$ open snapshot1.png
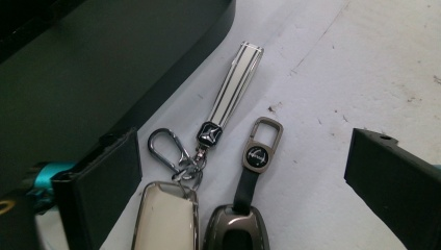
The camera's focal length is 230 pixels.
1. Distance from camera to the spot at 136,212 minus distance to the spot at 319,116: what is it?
roughly -1.0 in
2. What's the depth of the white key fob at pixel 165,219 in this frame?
roughly 5.5 in
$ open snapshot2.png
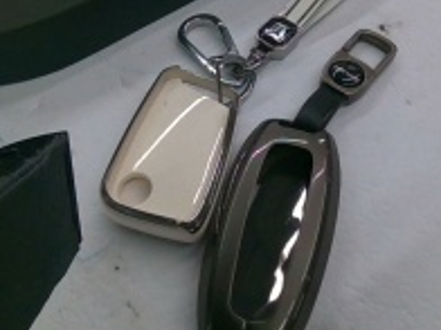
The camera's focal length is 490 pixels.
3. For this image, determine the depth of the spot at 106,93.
roughly 8.5 in
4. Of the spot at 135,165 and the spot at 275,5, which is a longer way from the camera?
the spot at 275,5
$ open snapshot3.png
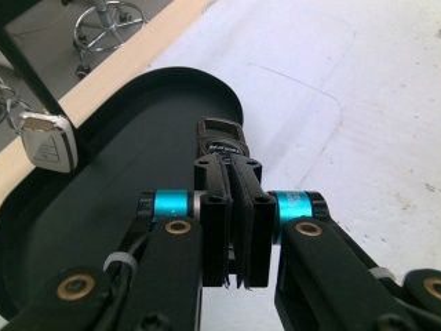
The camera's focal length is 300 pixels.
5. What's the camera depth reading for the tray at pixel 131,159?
roughly 12.5 in
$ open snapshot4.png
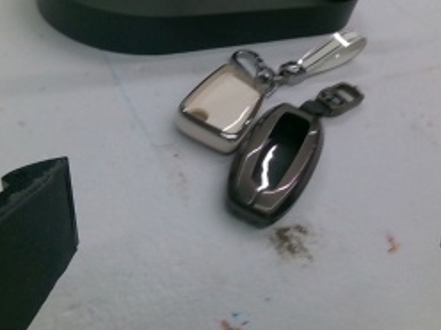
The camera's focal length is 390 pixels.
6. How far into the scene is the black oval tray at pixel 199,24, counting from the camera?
roughly 10.5 in
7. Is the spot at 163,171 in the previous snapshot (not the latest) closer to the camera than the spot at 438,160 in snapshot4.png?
no
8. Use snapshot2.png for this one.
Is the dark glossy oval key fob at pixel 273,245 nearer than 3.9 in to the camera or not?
no
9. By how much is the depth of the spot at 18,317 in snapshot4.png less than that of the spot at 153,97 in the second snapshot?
4.9 in
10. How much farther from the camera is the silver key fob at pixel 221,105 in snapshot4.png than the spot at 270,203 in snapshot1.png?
2.6 in
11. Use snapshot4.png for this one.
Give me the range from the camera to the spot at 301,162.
roughly 8.1 in
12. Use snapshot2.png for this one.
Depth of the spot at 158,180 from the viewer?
roughly 6.9 in
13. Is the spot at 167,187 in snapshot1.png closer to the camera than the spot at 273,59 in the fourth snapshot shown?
yes
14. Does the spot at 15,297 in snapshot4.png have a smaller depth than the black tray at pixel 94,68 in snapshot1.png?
yes
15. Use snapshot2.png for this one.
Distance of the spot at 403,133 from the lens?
roughly 7.9 in
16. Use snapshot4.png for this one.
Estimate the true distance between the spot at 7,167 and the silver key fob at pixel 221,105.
roughly 4.6 in
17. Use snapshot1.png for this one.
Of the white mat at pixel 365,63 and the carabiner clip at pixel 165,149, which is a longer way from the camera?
the white mat
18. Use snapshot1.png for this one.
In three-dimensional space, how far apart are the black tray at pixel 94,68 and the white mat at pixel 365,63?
roughly 9.2 in
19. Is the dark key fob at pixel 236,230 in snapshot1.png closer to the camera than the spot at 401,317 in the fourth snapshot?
yes
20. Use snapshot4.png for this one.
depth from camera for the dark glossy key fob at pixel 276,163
roughly 8.0 in
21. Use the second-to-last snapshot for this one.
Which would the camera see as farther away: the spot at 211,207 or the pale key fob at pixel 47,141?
the pale key fob at pixel 47,141
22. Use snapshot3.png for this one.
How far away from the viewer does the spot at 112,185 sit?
roughly 11.9 in
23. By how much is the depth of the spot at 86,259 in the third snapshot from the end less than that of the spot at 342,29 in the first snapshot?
1.1 in
